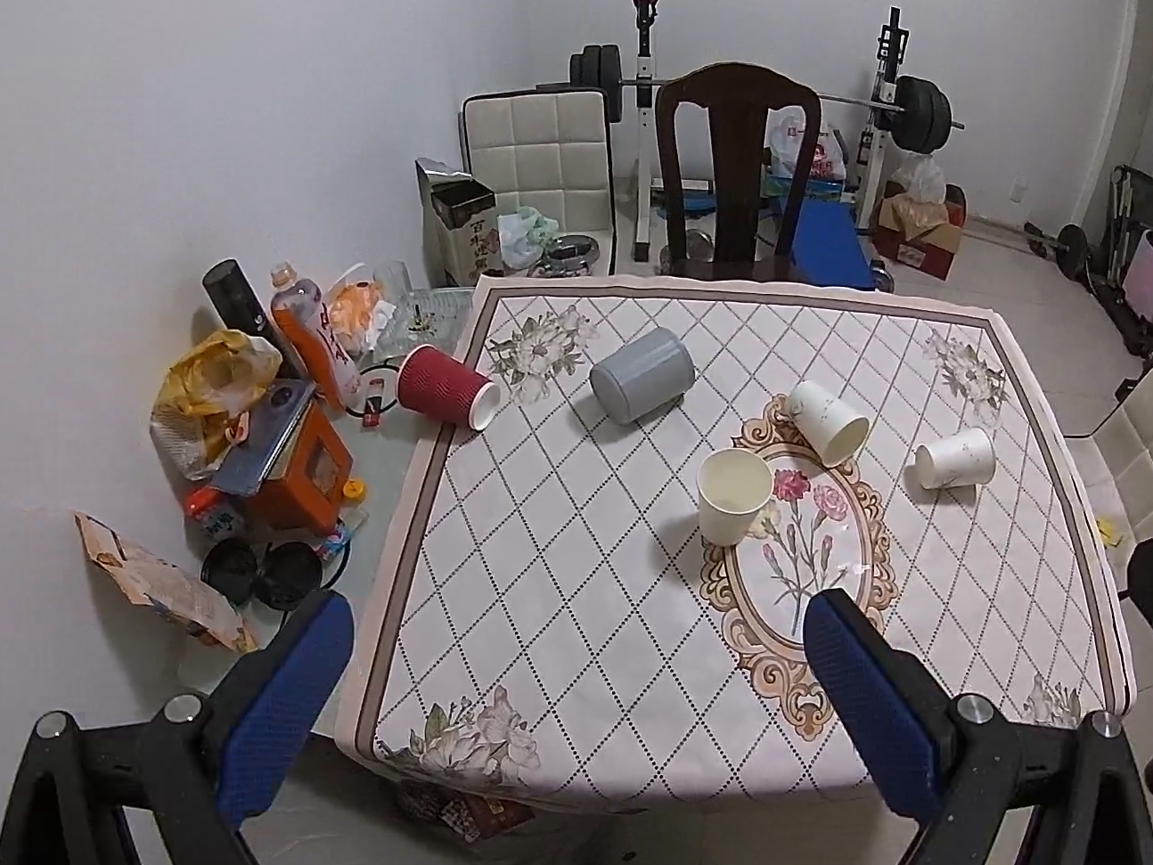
(1) Scanning the picture left to right like English text, which would you reach first, the white cup seen at x=737, y=480 or the red cup seen at x=439, y=387? Format: JSON
Solution: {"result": "the red cup"}
(2) Compared with the white cup seen at x=737, y=480, which side edge of the frame is the red cup seen at x=439, y=387 farther from, right or left? Format: JSON
Solution: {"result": "right"}
